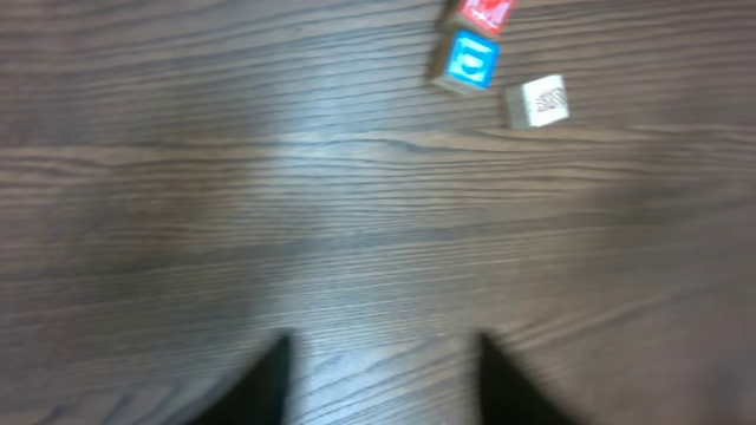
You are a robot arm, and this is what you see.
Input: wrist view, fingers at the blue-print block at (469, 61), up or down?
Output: Up.
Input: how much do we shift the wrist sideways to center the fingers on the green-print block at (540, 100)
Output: Right by 113 mm.
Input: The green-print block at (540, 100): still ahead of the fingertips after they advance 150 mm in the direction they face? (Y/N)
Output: Y.
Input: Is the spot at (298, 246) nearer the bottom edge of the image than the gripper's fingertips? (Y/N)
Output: N.
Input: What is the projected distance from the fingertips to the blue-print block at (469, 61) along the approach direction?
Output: 194 mm.
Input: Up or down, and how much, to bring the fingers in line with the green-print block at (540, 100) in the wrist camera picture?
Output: Up by 26 mm.
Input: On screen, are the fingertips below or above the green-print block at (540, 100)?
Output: Below.
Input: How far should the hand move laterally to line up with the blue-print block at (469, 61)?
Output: Right by 59 mm.
